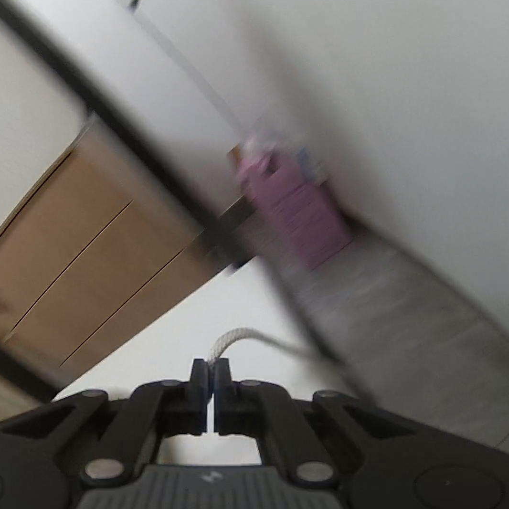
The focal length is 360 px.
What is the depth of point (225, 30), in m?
0.498
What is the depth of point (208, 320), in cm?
30.0
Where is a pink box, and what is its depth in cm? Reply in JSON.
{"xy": [293, 206], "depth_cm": 73.8}
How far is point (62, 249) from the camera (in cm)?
64.7
